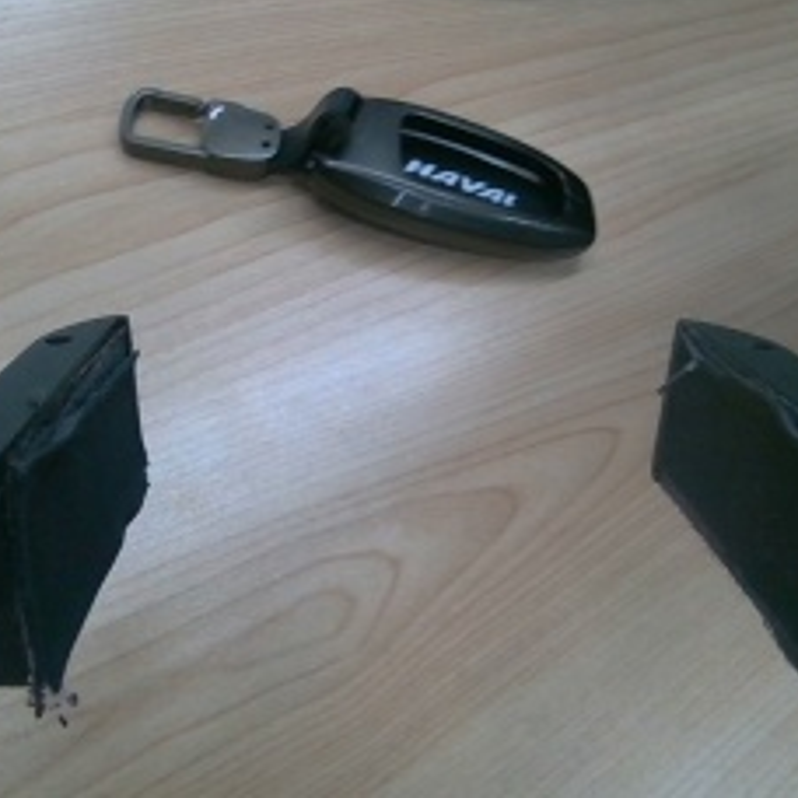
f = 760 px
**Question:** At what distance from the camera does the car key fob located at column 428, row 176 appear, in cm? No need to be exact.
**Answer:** 21 centimeters.

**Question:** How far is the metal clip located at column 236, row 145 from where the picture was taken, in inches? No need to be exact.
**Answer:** 8 inches.

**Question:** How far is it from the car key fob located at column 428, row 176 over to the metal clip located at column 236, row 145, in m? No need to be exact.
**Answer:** 0.05 meters.

